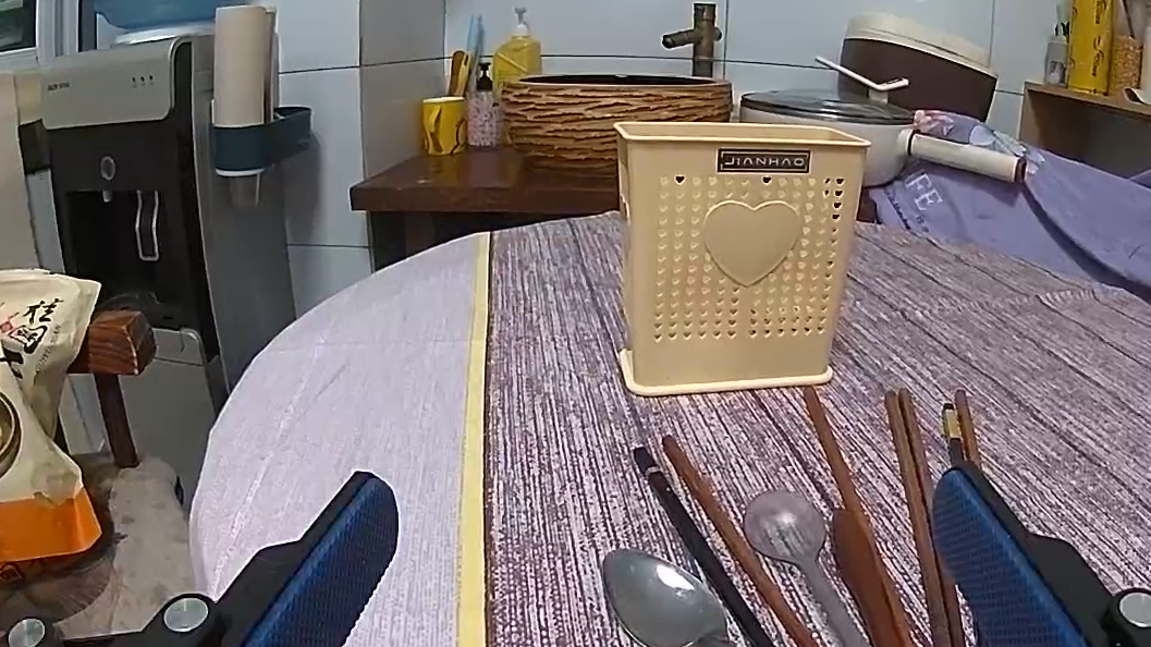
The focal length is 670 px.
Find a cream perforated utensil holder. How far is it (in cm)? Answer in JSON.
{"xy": [736, 214], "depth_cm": 36.5}
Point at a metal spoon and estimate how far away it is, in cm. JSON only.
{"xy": [658, 602], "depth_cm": 22.0}
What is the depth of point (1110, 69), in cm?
111.0
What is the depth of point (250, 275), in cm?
91.0
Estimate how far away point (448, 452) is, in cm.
32.8
